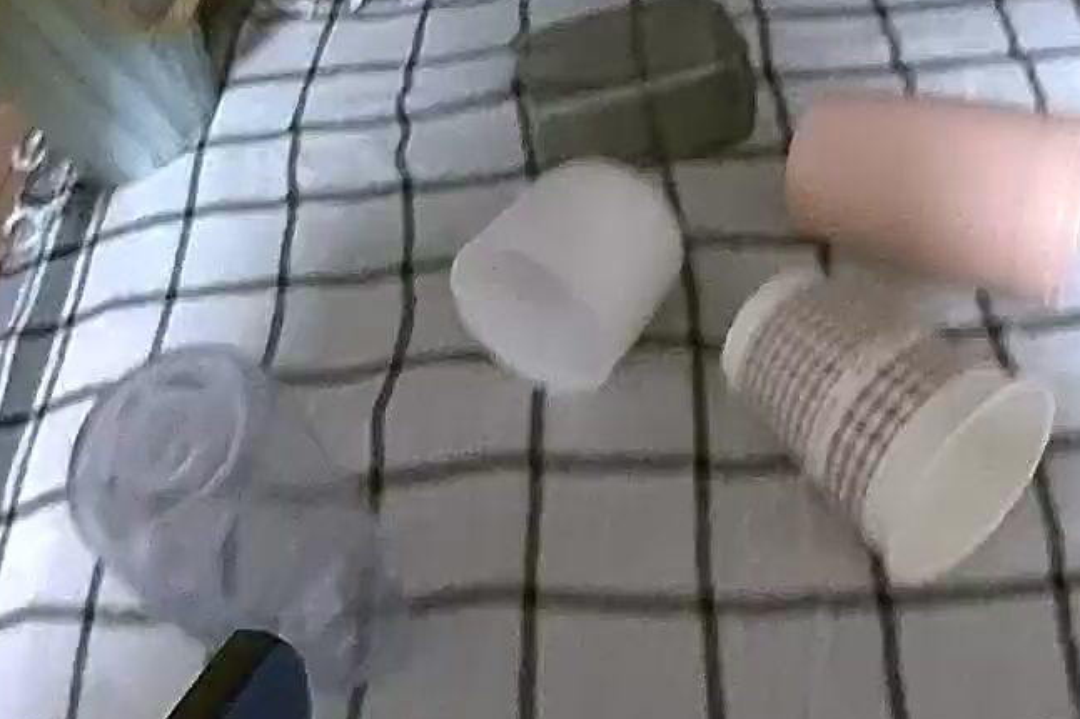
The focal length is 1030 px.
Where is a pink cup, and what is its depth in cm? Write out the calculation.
Location: (940, 192)
Edges: (924, 276), (947, 99)
Size in the image = √((947 − 924)² + (276 − 99)²) = 178 px
Physical size ≈ 6.5 cm
Depth = focal length × physical size ÷ size in the image = 1030 × 6.5 ÷ 178 = 37.6 cm
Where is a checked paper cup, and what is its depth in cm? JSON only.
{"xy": [890, 426], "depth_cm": 28.5}
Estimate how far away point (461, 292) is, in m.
0.365
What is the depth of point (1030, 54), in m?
0.469
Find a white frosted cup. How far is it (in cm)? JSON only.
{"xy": [565, 276], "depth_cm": 33.0}
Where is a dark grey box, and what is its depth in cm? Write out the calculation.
Location: (640, 84)
Edges: (516, 107), (752, 62)
Size in the image = √((752 − 516)² + (107 − 62)²) = 240 px
Physical size ≈ 9.9 cm
Depth = focal length × physical size ÷ size in the image = 1030 × 9.9 ÷ 240 = 42.5 cm
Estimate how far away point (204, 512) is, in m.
0.234
